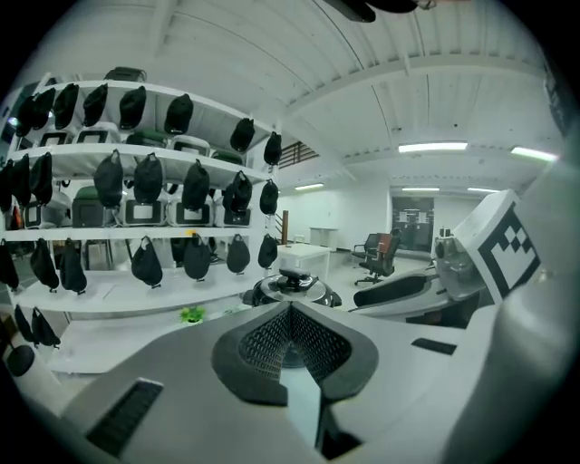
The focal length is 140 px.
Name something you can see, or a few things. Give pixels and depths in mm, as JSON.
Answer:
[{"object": "cooker", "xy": [293, 285], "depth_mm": 396}]

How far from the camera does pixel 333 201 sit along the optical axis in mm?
4432

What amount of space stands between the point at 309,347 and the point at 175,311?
5.367 ft

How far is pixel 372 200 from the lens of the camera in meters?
3.675

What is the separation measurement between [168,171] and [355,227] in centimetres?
438.9

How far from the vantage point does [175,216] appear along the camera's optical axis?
2.414 feet

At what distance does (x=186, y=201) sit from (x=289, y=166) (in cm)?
414.6

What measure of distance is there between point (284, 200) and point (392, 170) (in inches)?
159.06

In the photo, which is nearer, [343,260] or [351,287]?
[351,287]

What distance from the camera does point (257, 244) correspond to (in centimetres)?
139.8

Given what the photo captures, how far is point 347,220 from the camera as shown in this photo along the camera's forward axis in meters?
4.140

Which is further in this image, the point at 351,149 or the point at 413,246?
the point at 413,246

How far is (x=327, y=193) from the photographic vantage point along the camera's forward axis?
14.891ft

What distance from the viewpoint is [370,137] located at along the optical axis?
212.8cm

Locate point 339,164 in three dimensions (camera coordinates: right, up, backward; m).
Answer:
(1.257, 1.725, -3.048)

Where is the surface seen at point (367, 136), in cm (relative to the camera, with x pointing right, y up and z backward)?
(154.6, 192.0, -212.3)

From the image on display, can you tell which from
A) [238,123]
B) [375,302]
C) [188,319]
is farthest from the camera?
[238,123]

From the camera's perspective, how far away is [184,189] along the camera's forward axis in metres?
0.594
